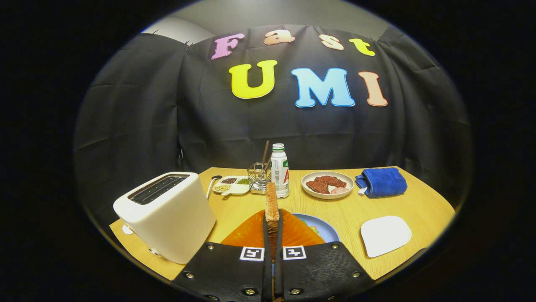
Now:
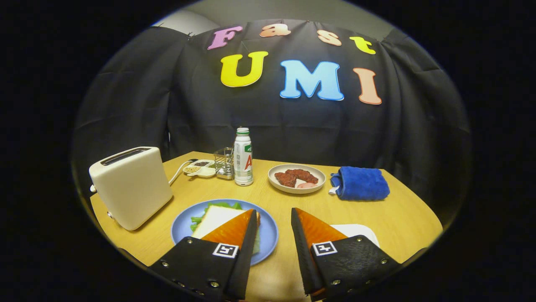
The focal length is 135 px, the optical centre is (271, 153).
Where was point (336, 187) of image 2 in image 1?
[364, 188]
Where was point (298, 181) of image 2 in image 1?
[329, 187]
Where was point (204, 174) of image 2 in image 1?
[237, 192]
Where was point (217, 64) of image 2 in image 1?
[225, 75]
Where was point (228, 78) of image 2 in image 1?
[240, 90]
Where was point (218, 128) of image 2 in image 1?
[236, 142]
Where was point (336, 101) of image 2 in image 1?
[349, 107]
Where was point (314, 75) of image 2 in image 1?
[325, 82]
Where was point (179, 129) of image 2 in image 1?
[193, 145]
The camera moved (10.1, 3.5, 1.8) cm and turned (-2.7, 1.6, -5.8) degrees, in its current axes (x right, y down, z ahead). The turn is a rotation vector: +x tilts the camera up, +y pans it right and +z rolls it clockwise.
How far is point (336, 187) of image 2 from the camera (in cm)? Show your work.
In image 1: (364, 188)
Lens distortion: too large to triangulate
Depth by eye ≈ 38.6 cm
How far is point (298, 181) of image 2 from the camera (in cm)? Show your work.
In image 1: (329, 187)
Lens distortion: too large to triangulate
Depth by eye ≈ 46.2 cm
